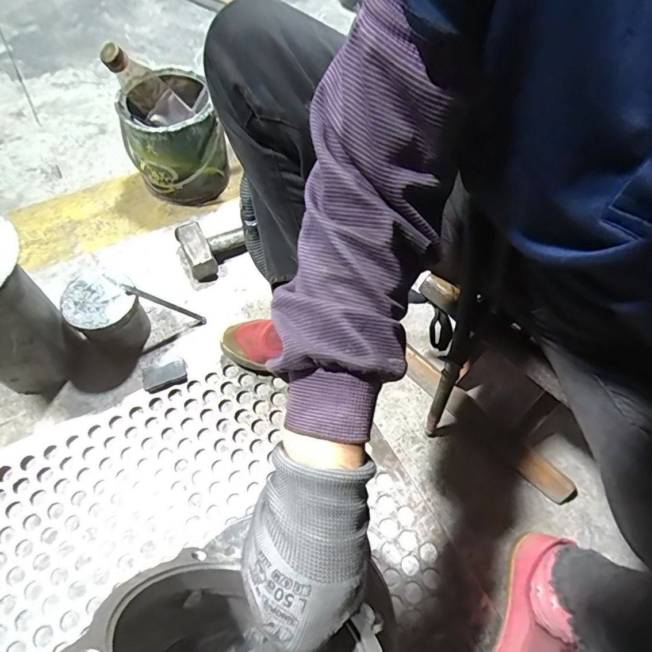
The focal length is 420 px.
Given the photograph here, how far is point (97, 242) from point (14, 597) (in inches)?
19.58

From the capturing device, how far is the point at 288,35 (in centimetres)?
35.3

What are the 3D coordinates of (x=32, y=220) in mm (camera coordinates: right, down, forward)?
(-484, -174, 699)

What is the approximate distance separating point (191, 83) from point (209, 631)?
738 millimetres

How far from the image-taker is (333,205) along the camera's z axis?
24.5 centimetres

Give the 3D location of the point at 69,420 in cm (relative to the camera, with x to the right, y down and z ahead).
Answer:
(-33.3, 12.2, 55.2)

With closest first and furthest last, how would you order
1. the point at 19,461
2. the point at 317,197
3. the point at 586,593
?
the point at 317,197
the point at 586,593
the point at 19,461

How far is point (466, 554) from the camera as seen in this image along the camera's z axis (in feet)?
1.64

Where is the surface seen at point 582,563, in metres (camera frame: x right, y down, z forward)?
(0.239, 0.221, 0.395)

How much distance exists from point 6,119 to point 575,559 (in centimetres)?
108.9

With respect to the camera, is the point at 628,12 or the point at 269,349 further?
the point at 269,349

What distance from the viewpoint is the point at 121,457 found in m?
0.53

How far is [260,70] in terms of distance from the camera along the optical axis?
1.172ft

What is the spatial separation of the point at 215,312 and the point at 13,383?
272 mm

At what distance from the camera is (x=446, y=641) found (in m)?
0.46

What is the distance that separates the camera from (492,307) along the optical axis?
0.40 meters

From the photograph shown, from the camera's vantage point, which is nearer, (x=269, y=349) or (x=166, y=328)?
(x=269, y=349)

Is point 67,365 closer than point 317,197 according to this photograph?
No

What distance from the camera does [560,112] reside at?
0.19m

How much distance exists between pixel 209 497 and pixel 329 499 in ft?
1.15

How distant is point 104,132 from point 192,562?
79.9 centimetres

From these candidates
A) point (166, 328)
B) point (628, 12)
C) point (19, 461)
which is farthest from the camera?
point (166, 328)

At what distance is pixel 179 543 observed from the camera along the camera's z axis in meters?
0.50
